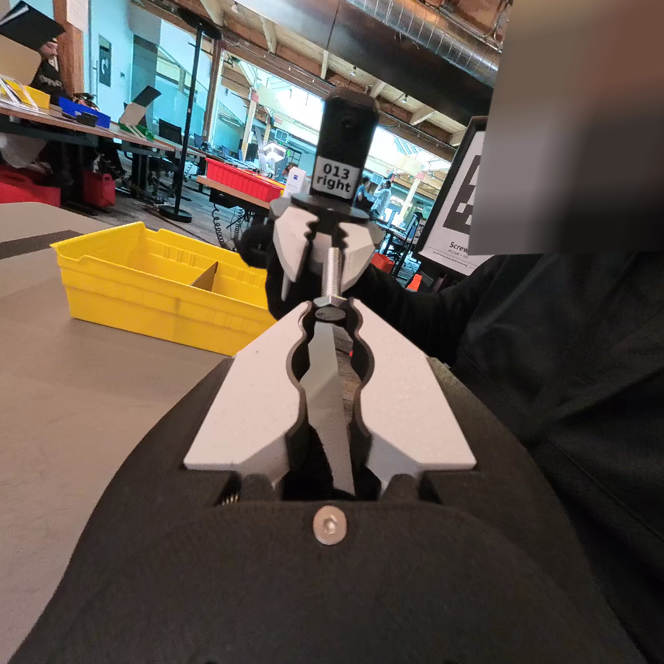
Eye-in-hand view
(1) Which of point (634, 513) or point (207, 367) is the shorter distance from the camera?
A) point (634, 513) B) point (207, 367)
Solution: A)
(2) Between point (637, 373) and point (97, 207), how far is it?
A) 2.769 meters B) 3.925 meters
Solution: B)
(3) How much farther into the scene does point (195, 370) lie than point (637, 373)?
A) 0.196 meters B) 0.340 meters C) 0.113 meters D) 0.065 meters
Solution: A)
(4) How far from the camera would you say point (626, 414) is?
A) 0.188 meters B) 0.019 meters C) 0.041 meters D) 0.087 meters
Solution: A)
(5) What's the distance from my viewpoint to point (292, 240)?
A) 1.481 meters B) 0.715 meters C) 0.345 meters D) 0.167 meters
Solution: D)
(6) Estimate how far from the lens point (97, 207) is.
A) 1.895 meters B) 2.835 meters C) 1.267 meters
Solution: B)
